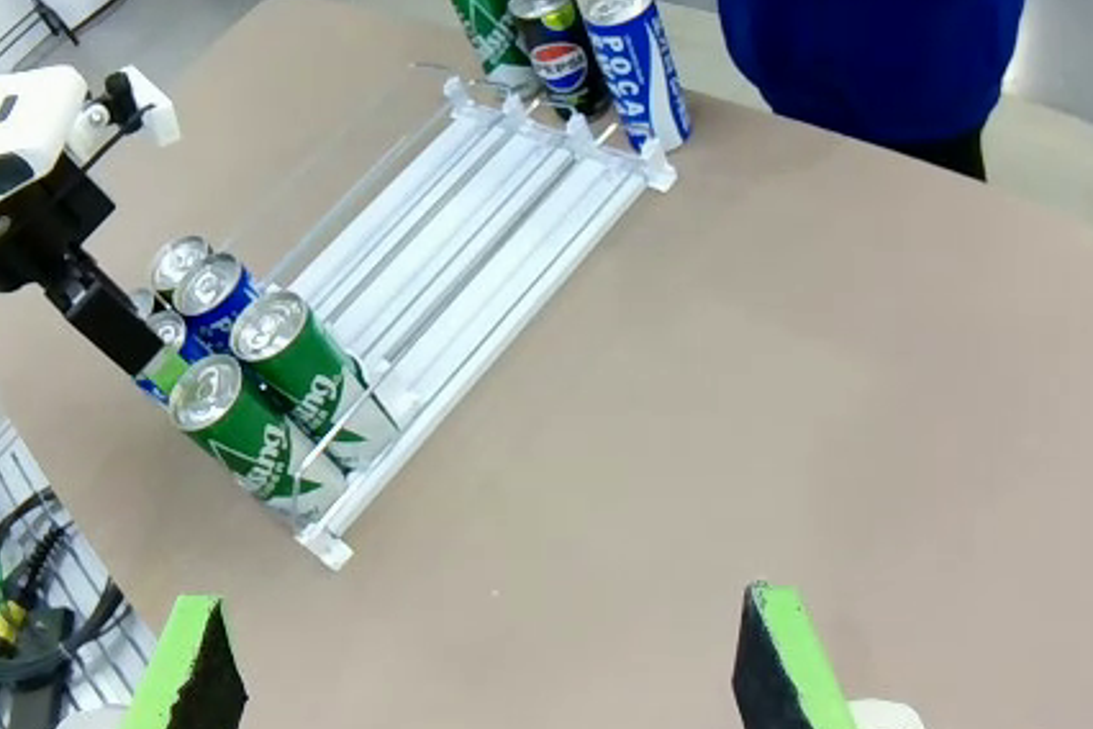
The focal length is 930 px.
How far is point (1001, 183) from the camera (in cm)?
163.1
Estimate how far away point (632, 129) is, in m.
0.702
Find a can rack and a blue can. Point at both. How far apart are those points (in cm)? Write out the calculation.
Can rack: at (434, 260), depth: about 71.9 cm
Blue can: at (216, 291), depth: about 57.6 cm
Difference in the image plane: about 13.2 cm
Depth difference = 71.9 - 57.6 = 14.3 cm
Straight-line distance = sqrt(difference in the image plane^2 + depth difference^2) = sqrt(13.2^2 + 14.3^2) = 19.5 cm
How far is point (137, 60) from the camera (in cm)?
332.9
